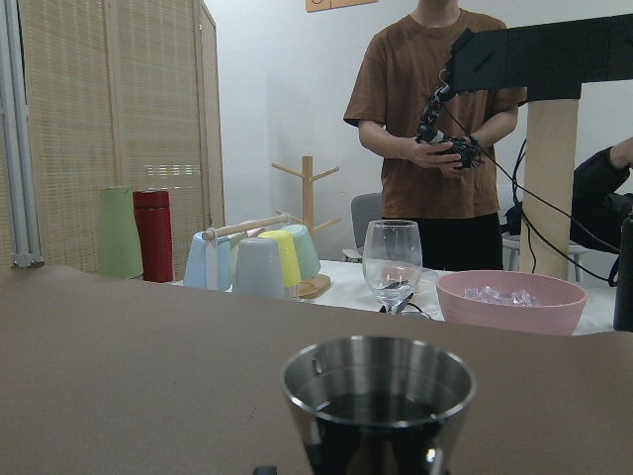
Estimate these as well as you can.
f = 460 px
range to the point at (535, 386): 13.5 inches
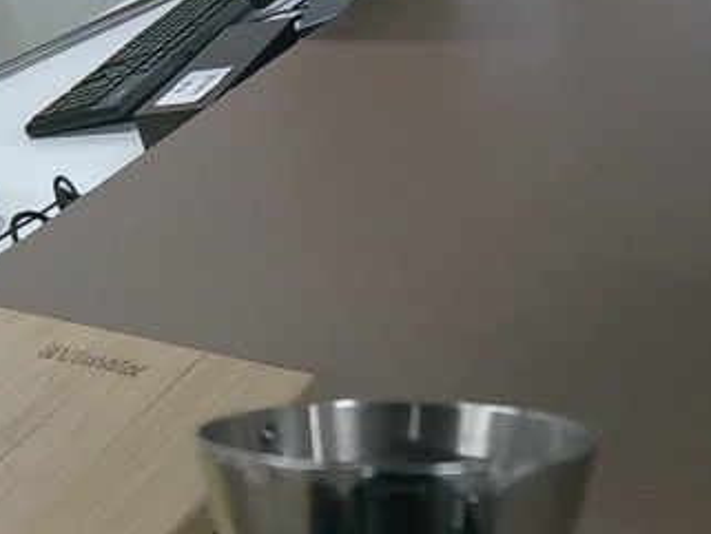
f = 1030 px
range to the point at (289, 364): 19.2 inches
